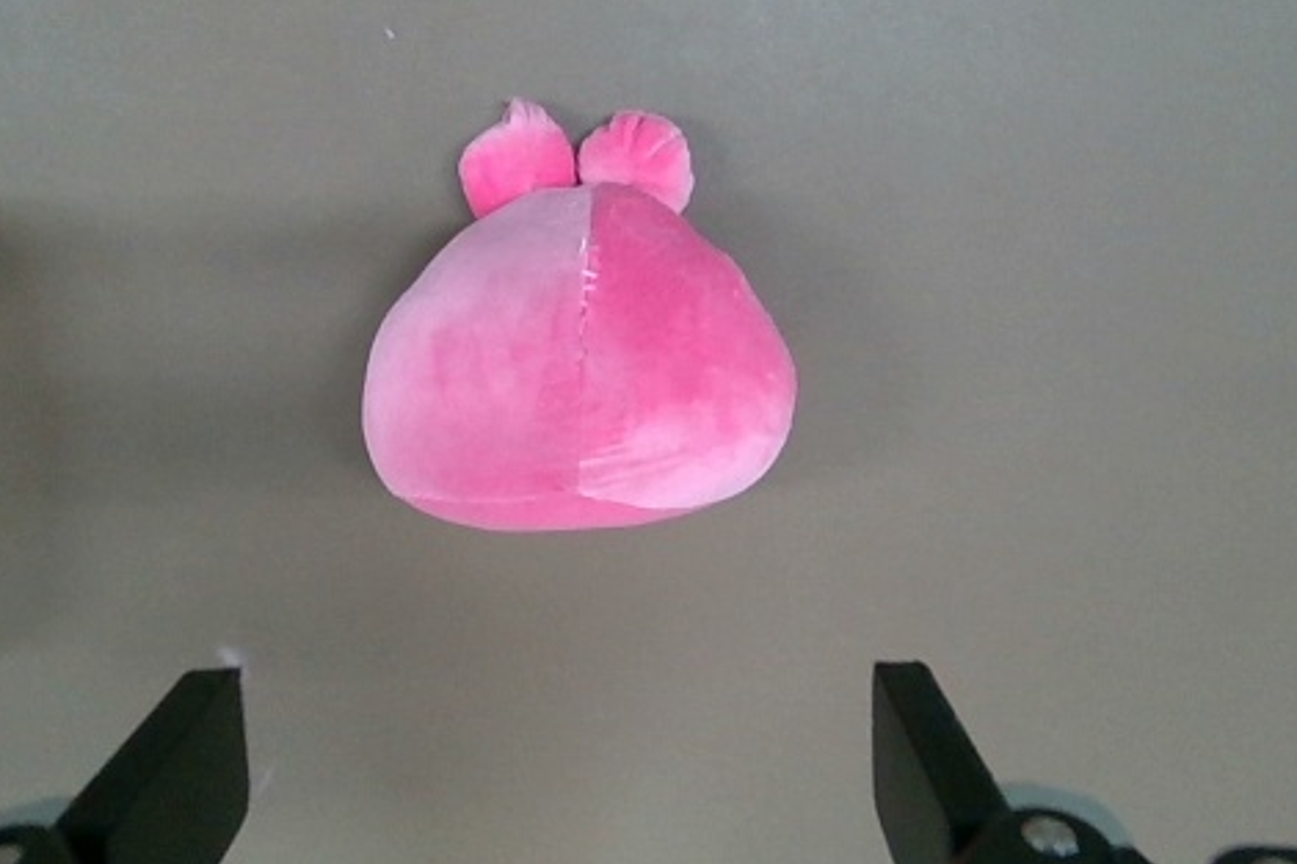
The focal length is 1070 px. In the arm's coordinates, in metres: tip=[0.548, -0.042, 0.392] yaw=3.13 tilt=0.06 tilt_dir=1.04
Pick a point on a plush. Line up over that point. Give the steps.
Plush: pixel (578, 374)
Where the gripper would land: (616, 334)
Error right in the picture ≈ -0.015 m
Error up in the picture ≈ -0.014 m
Picture right, in the arm's axes = (cos(yaw), sin(yaw)) = (cos(3.13), sin(3.13)) = (-1.000, 0.012)
Picture up, in the arm's axes = (-sin(yaw), cos(yaw)) = (-0.012, -1.000)
Move = error right · picture right + error up · picture up = -0.015 · (-1.000, 0.012) + (-0.014) · (-0.012, -1.000) = (0.015, 0.014) m
Target = tip + move = (0.548, -0.042) + (0.015, 0.014) = (0.563, -0.028) m
Length of the move = √(0.015² + 0.014²) = 0.021 m
Lined up before the move (within 0.02 m)? 0.021 ≥ 0.02, so no
